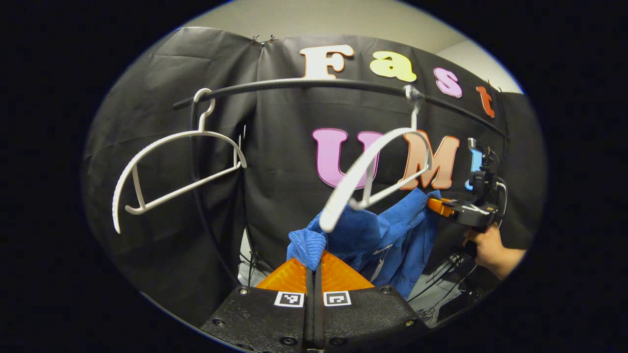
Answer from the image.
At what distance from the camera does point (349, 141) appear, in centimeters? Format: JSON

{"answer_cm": 61.9}

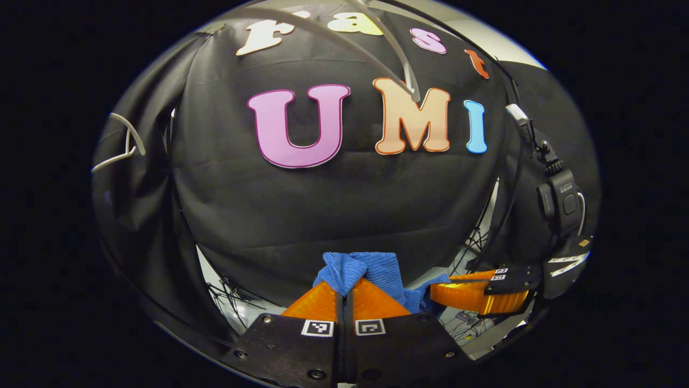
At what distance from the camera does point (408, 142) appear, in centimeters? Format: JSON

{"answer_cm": 49.7}

